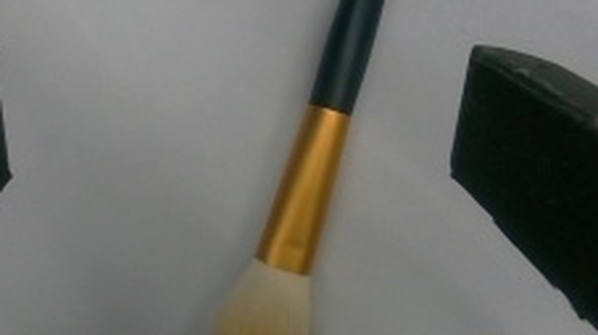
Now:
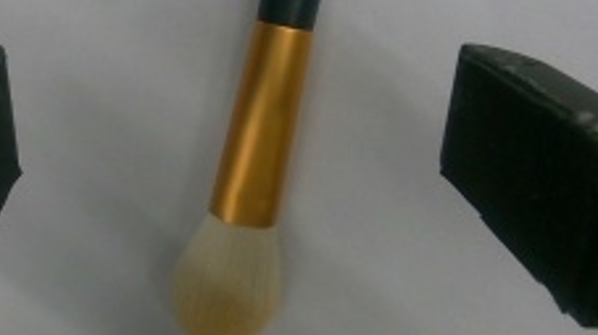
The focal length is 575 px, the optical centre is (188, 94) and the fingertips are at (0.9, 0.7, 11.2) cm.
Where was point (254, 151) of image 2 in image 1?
[298, 207]
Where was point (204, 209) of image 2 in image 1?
[249, 256]
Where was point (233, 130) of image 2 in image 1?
[282, 190]
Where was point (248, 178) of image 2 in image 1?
[292, 228]
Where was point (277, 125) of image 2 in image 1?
[320, 187]
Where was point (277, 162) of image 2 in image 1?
[317, 218]
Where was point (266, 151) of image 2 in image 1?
[309, 207]
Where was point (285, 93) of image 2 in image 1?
[329, 163]
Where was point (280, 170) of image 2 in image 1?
[319, 225]
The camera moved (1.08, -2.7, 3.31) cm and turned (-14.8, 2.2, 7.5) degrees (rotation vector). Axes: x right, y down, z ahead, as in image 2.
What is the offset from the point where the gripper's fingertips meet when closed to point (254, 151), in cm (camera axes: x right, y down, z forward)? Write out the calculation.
Same point in image 1: (298, 207)
Lens distortion: small
With the camera's turn undone = (298, 207) rotated by (14.8, -2.2, -7.5) degrees = (278, 44)
Parallax in y = 44 - 151 = -107 px
Pixels from centre = 44 - 94 = -50 px
Depth = (focal length · move down - pixels from centre · move ahead) / parallax = (575 · (-2.7) - (-50) · 3.31) / (-107) = (-1552.5 - (-165.5)) / (-107) = -1387 / (-107) = 13.0 cm
Right of the camera = (x - centre x) · depth / focal length = (254 - 188) · 13.0 / 575 = 1.5 cm
Down from the camera = (y - centre y) · depth / focal length = (151 - 94) · 13.0 / 575 = 1.3 cm
From the fingertips = (right, down, depth) - fingertips = (1.5, 1.3, 13.0) - (0.9, 0.7, 11.2) = (0.6, 0.6, 1.8) cm
Would closing now pinch that exact spot? maybe
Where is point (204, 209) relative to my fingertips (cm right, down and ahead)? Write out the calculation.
Same point in image 1: (249, 256)
Lens distortion: small
With the camera's turn undone = (249, 256) rotated by (14.8, -2.2, -7.5) degrees = (235, 96)
Parallax in y = 96 - 209 = -113 px
Pixels from centre = 96 - 94 = 2 px
Depth = (focal length · move down - pixels from centre · move ahead) / parallax = (575 · (-2.7) - 2 · 3.31) / (-113) = (-1552.5 - 6.62) / (-113) = -1559.12 / (-113) = 13.8 cm
Right of the camera = (x - centre x) · depth / focal length = (204 - 188) · 13.8 / 575 = 0.4 cm
Down from the camera = (y - centre y) · depth / focal length = (209 - 94) · 13.8 / 575 = 2.8 cm
From the fingertips = (right, down, depth) - fingertips = (0.4, 2.8, 13.8) - (0.9, 0.7, 11.2) = (-0.5, 2.1, 2.6) cm
Would closing now pinch that exact spot? no
